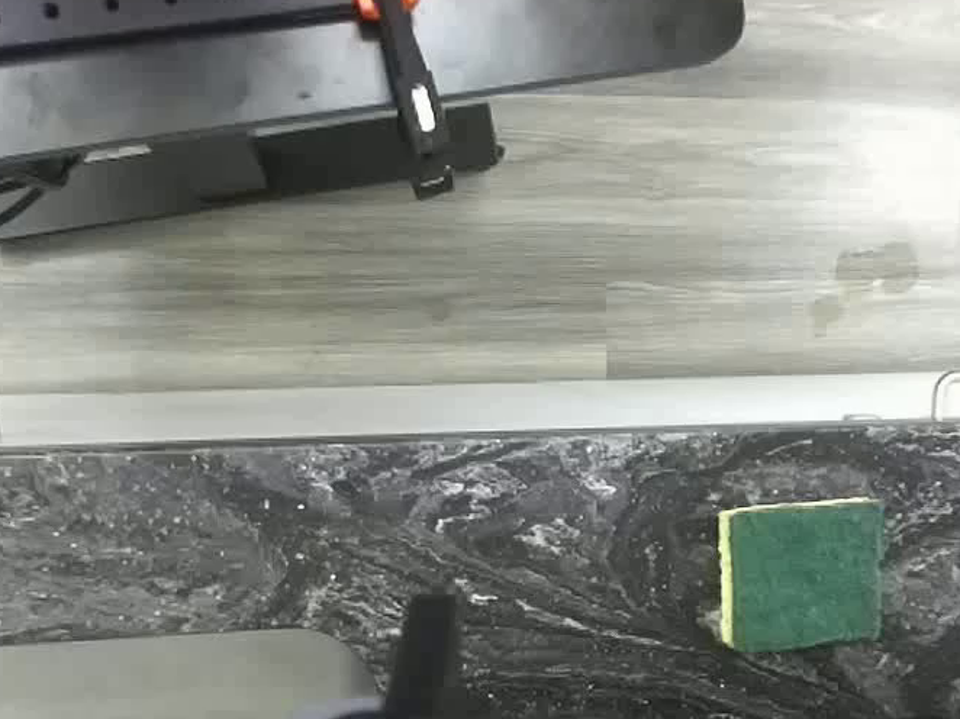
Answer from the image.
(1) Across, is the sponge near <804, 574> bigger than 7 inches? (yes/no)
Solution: no
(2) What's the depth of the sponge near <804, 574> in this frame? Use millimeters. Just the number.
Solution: 537
